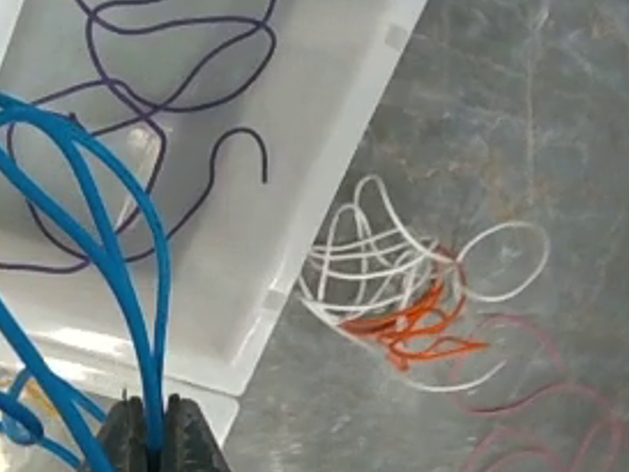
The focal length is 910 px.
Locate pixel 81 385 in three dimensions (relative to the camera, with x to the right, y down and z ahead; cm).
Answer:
(-7.3, 4.7, 27.5)

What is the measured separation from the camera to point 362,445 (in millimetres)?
424

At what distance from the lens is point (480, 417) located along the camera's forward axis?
0.45 meters

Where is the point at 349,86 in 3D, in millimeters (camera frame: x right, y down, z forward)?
(9, -45, 283)

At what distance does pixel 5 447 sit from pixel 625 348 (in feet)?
0.99

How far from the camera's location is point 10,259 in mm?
302

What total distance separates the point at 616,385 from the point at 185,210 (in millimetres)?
249

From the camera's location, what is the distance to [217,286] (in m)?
0.32

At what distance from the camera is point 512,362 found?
44.4 centimetres

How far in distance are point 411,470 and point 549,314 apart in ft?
0.32

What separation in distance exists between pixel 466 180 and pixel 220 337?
0.15m

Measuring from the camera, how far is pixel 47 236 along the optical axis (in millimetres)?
328

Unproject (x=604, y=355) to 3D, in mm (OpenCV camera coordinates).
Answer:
(140, 60, 465)

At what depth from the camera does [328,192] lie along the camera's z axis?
28.9cm

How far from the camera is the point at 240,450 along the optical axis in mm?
399

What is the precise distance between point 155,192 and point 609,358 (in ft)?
0.82

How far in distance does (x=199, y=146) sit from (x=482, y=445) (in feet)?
0.70

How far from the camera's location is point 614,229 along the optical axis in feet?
1.45
